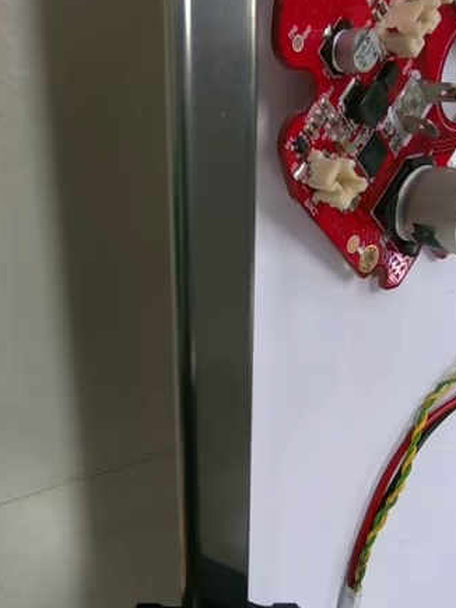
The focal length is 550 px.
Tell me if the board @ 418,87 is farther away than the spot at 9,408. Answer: yep
